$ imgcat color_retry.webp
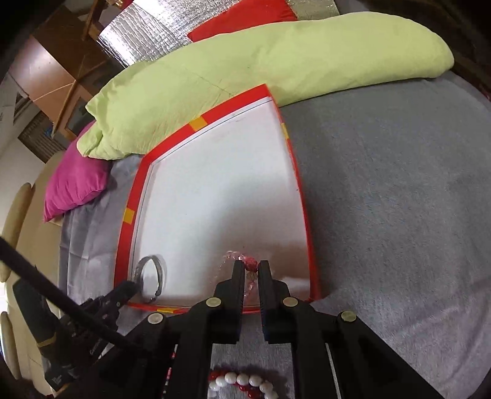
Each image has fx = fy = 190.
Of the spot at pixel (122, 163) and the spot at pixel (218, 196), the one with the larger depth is the spot at pixel (122, 163).
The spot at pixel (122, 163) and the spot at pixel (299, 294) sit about 0.52 meters from each other.
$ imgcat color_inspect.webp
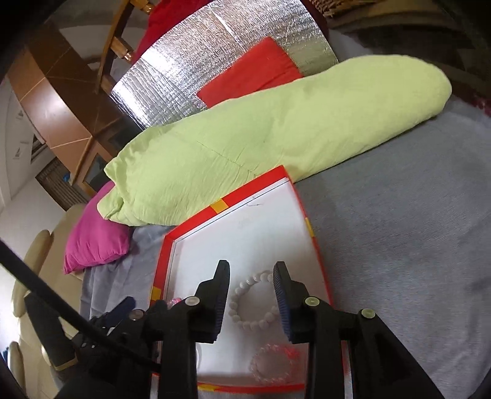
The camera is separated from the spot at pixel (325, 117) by 0.22 meters.
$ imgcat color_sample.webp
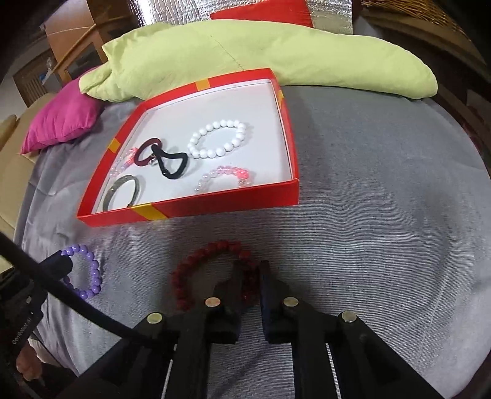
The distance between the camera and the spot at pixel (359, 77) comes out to 0.22 meters.
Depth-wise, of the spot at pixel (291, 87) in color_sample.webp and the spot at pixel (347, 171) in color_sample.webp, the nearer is the spot at pixel (347, 171) in color_sample.webp.
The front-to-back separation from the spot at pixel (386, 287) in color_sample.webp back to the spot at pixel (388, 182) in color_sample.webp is 0.04 meters.
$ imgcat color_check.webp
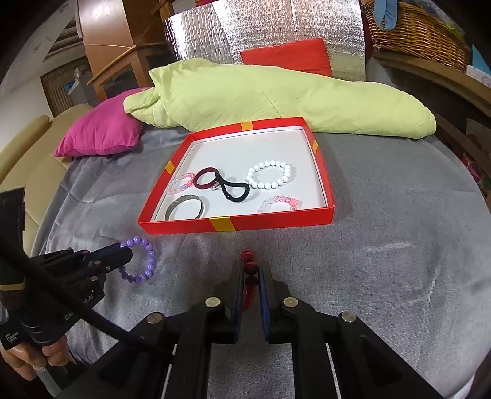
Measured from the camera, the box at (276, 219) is 0.21 meters away.
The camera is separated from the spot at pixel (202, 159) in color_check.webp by 0.36 meters.
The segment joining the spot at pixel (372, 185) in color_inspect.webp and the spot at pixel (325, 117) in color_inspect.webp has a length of 0.11 meters.
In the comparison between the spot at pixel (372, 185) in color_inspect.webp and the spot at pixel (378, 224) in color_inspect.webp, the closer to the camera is the spot at pixel (378, 224) in color_inspect.webp.
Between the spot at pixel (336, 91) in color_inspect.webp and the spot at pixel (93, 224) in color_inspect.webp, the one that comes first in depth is the spot at pixel (336, 91) in color_inspect.webp.
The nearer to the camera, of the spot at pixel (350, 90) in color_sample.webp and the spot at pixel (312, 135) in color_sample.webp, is the spot at pixel (312, 135) in color_sample.webp.
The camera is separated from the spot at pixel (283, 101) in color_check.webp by 0.35 meters.
